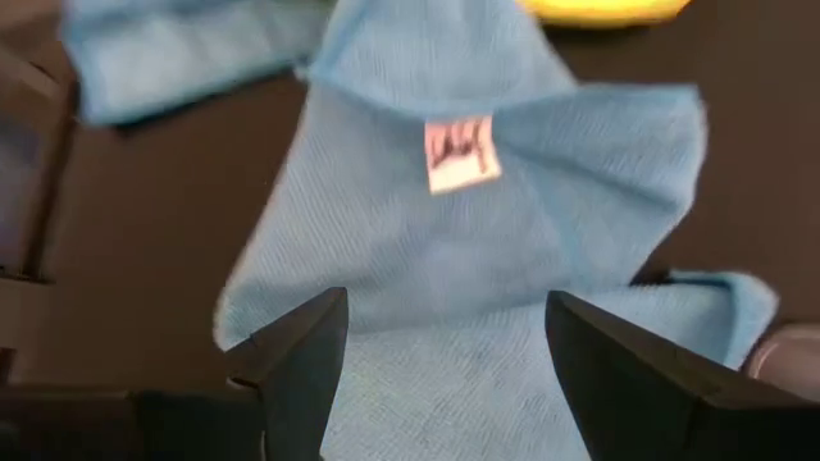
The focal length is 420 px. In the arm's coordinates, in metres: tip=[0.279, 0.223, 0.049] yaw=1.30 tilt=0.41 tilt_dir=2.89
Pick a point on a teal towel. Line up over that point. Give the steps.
Teal towel: pixel (499, 243)
Spot straight below the gripper: (440, 287)
Offset right in the image ≈ 0.022 m
Offset up in the image ≈ 0.018 m
Image right, in the arm's axes = (cos(yaw), sin(yaw)) = (cos(1.30), sin(1.30)) = (0.267, 0.964)
Image up, in the arm's axes = (-sin(yaw), cos(yaw)) = (-0.964, 0.267)
Move = offset right · image right + offset up · image up = 0.022 · (0.267, 0.964) + 0.018 · (-0.964, 0.267) = (-0.011, 0.026) m
Goal = tip + move = (0.279, 0.223) + (-0.011, 0.026) = (0.268, 0.249) m
Length of the move = √((-0.011)² + 0.026²) = 0.028 m
Lined up already (within 0.02 m)? 0.028 ≥ 0.02, so no
